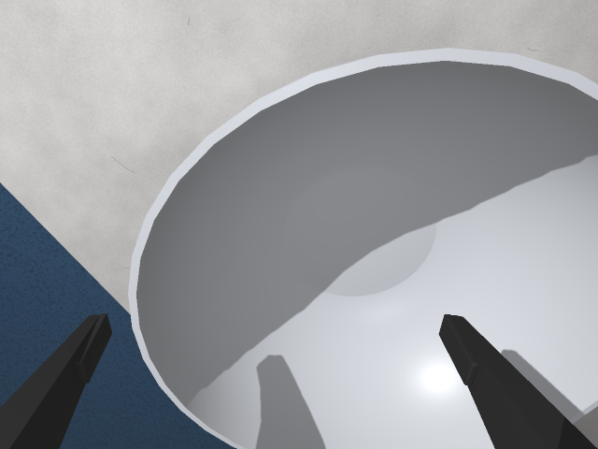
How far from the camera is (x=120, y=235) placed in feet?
0.691

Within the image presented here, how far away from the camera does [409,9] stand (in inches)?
6.47

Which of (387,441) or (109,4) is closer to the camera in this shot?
(109,4)

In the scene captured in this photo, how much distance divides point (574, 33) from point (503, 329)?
0.138 meters

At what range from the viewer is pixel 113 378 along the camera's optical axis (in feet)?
5.013

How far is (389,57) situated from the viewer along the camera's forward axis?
0.104 m

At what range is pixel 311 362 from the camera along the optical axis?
228 millimetres

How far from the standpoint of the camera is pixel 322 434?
0.692 ft

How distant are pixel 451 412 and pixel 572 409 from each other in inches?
2.08

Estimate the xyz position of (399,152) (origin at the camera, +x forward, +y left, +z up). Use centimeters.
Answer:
(18.7, -4.6, 3.4)

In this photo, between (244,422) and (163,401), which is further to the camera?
(163,401)

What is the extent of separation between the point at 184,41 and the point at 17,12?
0.071m

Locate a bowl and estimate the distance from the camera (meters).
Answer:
(394, 239), 0.214 meters

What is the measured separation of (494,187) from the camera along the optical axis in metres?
0.188

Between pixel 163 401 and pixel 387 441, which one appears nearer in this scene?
pixel 387 441

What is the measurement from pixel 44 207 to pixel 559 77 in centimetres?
22.6

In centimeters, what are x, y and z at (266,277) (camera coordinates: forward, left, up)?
(21.9, 1.9, -3.0)

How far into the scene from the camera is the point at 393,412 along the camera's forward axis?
22.0 centimetres
